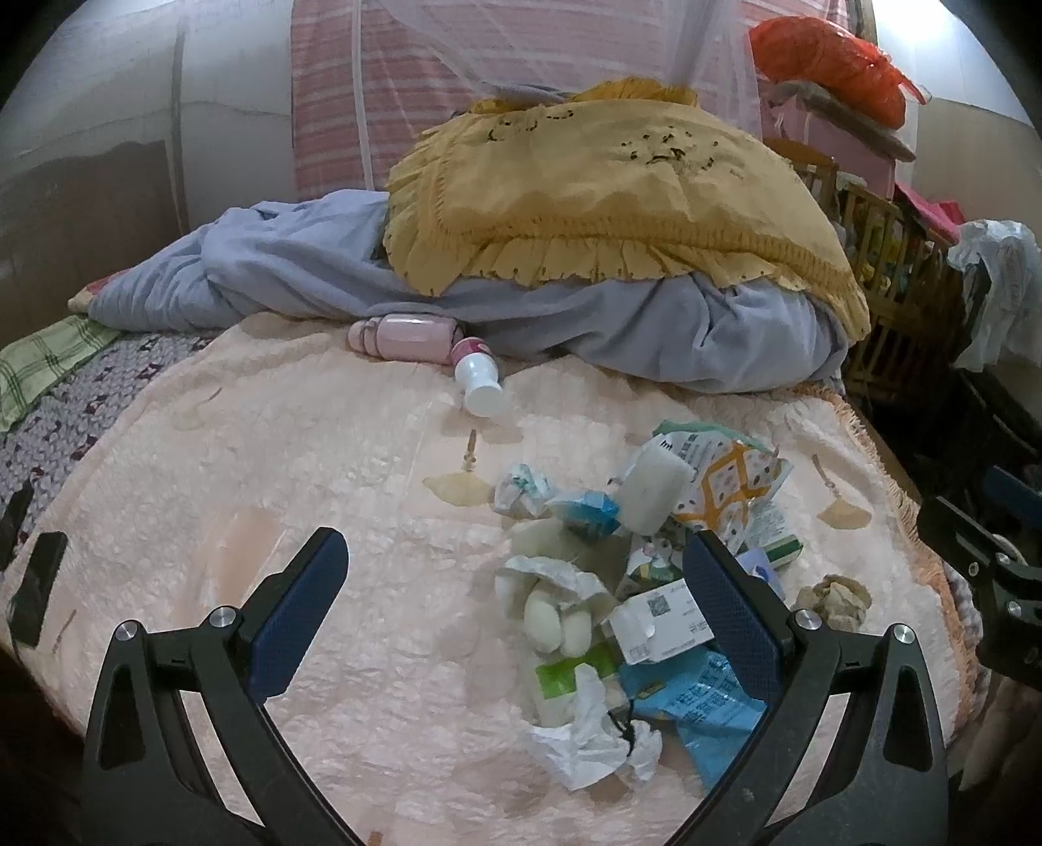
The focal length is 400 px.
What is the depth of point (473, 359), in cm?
43.9
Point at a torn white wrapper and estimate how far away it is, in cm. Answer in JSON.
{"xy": [584, 750], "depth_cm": 15.1}
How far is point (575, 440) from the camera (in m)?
0.41
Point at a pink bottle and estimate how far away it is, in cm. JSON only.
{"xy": [396, 336], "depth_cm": 49.7}
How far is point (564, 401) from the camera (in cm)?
45.3
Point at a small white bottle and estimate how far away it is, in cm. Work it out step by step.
Position in the image: (472, 356)
Opposite edges: (459, 384), (497, 372)
Size in the image = sqrt((497 - 459)^2 + (384 - 372)^2) = 40 px
True size ≈ 4.3 cm
Depth = focal length * true size / size in the image = 400 * 4.3 / 40 = 43.0 cm
